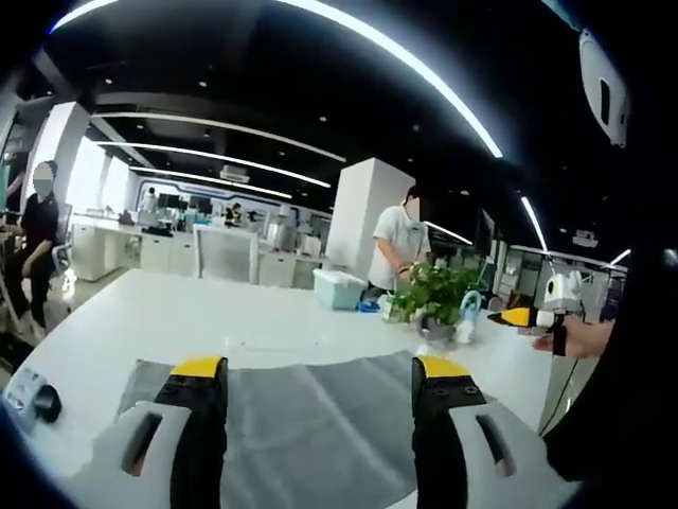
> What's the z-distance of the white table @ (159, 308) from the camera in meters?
0.513
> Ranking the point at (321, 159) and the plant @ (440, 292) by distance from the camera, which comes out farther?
point at (321, 159)
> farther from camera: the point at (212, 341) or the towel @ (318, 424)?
point at (212, 341)
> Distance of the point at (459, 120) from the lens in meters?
2.006
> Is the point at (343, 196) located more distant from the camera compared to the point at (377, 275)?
Yes.
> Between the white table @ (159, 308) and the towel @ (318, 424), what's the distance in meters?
0.549
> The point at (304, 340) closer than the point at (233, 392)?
No.
